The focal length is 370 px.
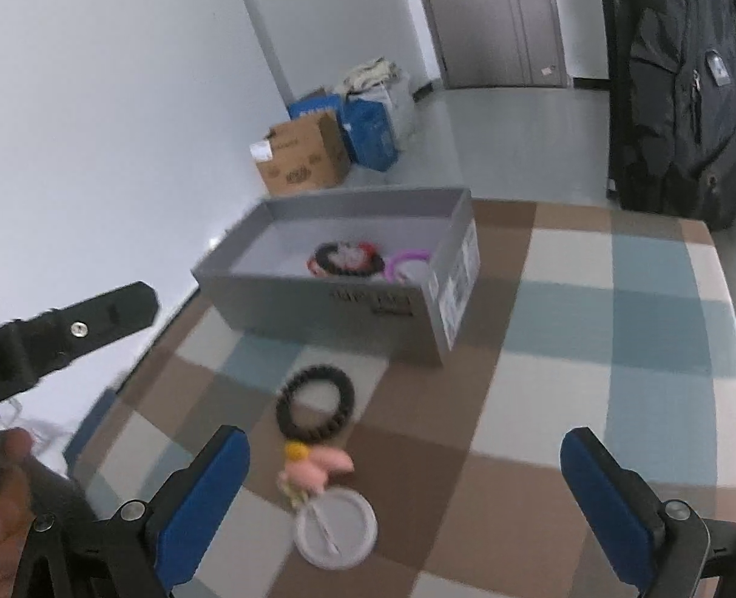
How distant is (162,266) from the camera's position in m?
0.993

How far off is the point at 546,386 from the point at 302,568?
0.150 meters

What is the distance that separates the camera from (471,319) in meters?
0.220

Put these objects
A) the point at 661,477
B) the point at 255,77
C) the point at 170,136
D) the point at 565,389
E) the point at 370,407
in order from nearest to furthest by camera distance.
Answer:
the point at 661,477 → the point at 565,389 → the point at 370,407 → the point at 170,136 → the point at 255,77

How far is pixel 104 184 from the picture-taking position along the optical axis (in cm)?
78.8

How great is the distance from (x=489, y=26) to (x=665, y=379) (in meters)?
2.438

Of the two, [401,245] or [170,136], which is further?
[170,136]

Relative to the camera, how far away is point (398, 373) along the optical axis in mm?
208

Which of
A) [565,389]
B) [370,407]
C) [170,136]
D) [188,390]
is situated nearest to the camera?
[565,389]

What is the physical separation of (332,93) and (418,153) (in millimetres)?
446

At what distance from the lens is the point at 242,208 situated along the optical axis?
1200mm

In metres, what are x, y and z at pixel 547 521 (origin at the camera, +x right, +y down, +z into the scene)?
(0.073, 0.092, 0.122)

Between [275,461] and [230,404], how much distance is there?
0.196 ft

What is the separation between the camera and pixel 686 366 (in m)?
0.142

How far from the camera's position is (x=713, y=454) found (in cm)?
10.5

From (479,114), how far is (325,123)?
1005 millimetres

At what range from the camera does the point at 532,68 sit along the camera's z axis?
1835 millimetres

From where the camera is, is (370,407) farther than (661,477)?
Yes

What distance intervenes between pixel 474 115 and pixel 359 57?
0.652 metres

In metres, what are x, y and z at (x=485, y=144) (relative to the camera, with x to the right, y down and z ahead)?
(0.466, -0.640, 1.390)

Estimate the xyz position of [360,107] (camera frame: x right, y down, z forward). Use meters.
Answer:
(-0.042, -0.720, 1.276)

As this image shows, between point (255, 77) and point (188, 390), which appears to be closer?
point (188, 390)

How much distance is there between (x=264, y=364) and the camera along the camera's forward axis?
0.247m
